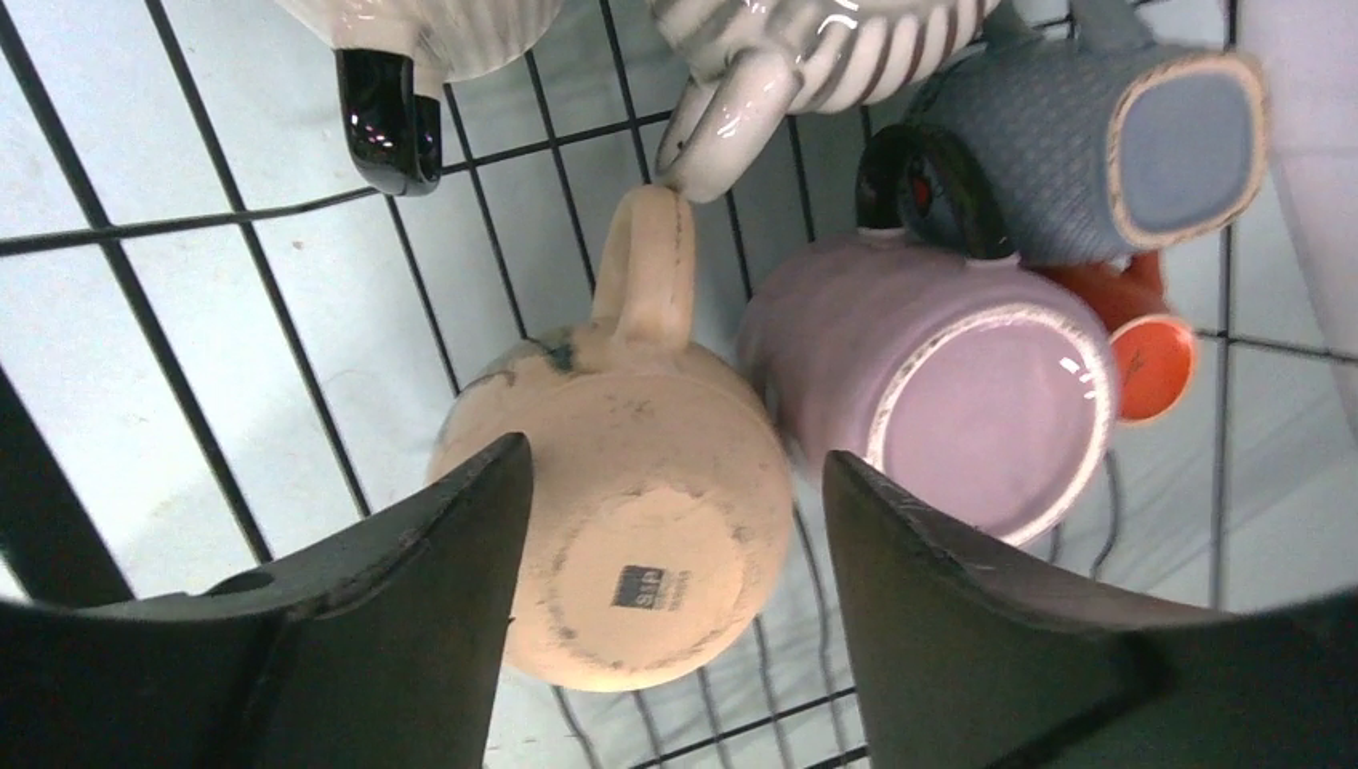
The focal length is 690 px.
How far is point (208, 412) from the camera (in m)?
0.237
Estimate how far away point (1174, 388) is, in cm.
21.9
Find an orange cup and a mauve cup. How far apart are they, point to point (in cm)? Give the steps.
Orange cup: pixel (1152, 337), depth ≈ 21.3 cm
Mauve cup: pixel (926, 359), depth ≈ 16.6 cm
Gap across the image ≈ 8.8 cm
Depth gap = 21.3 - 16.6 = 4.7 cm
Straight-line distance = √(gap across the image² + depth gap²) = √(8.8² + 4.7²) = 10.0 cm
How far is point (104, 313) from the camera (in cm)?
22.2
